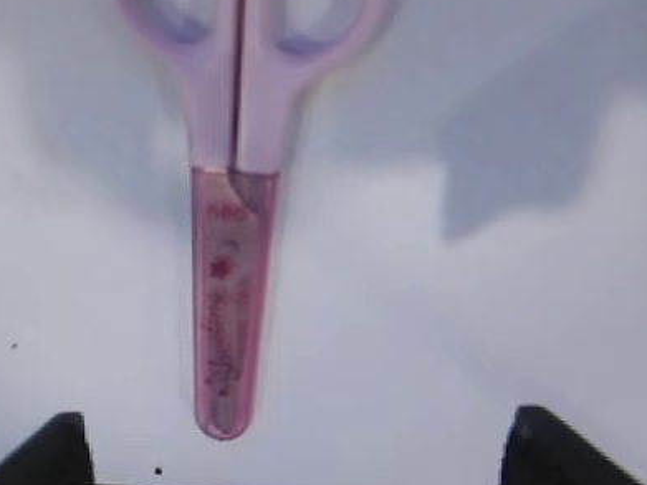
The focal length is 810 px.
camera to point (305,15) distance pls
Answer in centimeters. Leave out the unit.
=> 15.9
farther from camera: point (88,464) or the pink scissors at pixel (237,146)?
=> pink scissors at pixel (237,146)
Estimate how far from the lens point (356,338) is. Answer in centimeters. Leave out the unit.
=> 18.7
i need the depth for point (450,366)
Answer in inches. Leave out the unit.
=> 7.4
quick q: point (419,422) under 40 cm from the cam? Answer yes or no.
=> Yes
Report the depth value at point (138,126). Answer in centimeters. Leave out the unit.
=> 17.2
